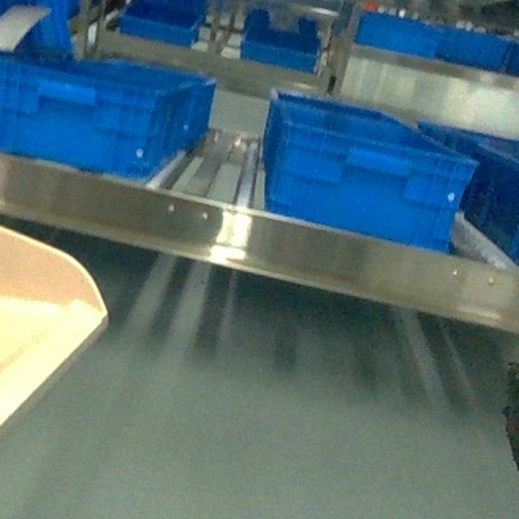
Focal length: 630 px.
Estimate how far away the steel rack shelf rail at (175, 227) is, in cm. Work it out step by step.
Real size ≈ 9.3 cm
Opposite edges: (170, 252), (183, 196)
Size in the image = √((183 - 170)² + (252 - 196)²) = 57 px
Distance = focal length · real size / size in the image = 630 · 9.3 / 57 = 102.8 cm
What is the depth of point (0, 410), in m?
0.251
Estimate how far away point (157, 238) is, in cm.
103.4
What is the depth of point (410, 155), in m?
1.016
